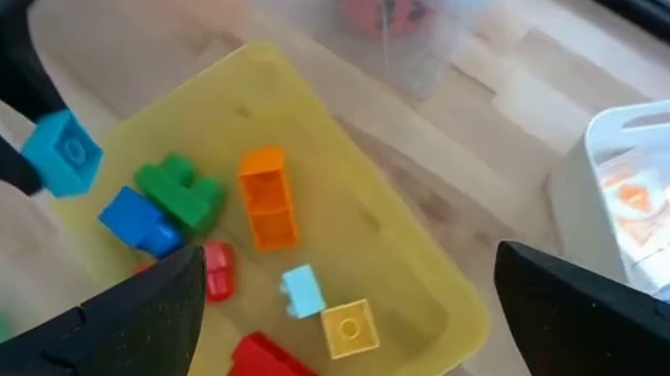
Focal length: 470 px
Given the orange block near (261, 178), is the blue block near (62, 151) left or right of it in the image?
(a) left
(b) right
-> (a)
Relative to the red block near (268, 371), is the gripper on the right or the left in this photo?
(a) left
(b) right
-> (b)
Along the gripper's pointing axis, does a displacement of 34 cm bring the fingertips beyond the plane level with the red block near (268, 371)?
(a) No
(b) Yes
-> (b)
